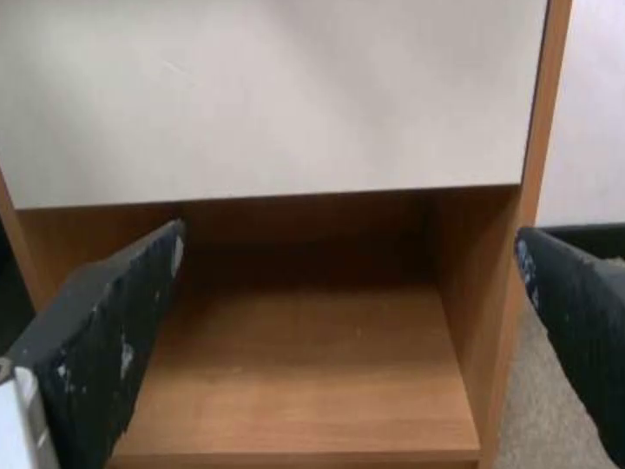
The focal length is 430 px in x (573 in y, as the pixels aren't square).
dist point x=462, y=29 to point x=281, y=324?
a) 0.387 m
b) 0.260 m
a
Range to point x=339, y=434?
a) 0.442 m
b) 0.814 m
a
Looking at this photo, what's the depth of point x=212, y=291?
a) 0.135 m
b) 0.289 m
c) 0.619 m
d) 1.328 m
c
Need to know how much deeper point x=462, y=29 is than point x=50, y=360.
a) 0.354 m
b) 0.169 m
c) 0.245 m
b
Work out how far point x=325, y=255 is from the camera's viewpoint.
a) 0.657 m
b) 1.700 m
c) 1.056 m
a
